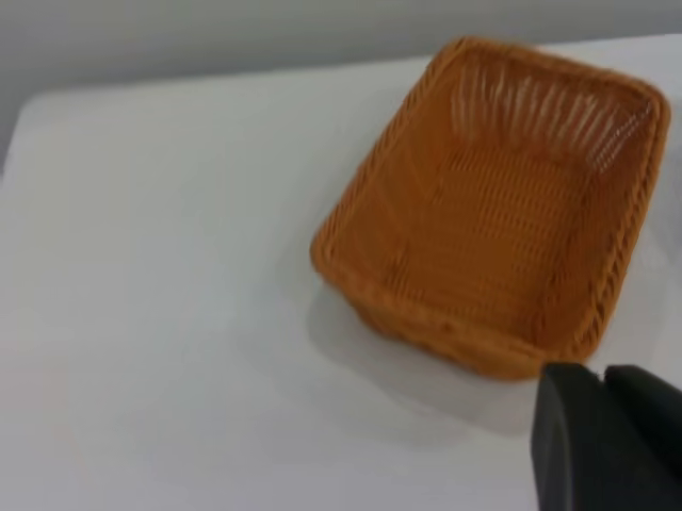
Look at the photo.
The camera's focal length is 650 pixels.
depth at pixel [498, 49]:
60.8 centimetres
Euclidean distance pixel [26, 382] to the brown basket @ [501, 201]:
45.7 centimetres
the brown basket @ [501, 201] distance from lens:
62.1 centimetres
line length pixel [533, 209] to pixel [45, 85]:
60.9 centimetres
